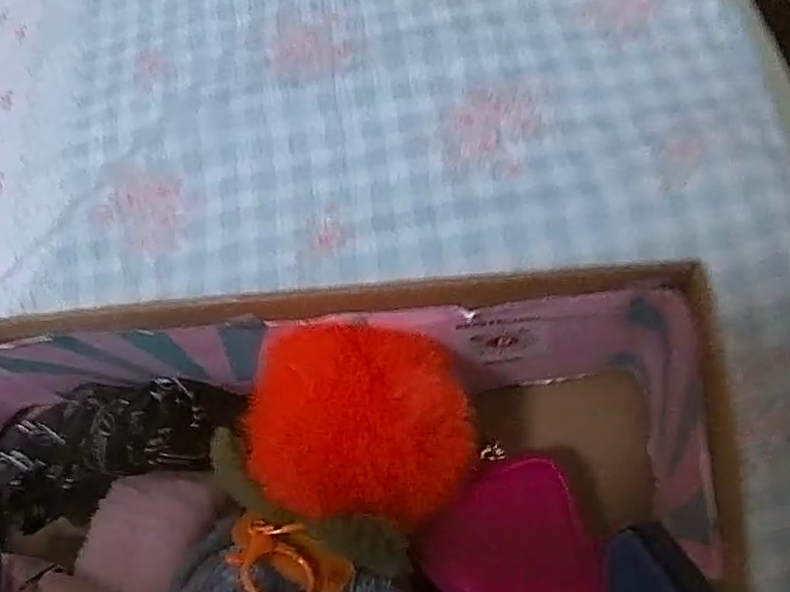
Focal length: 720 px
Operator: Locate an orange pompom with one point.
Robot: (x=357, y=428)
Operator: Find the distance between the blue checked cover @ (x=357, y=21) and the camera. No need to be exact.
Robot: 32cm
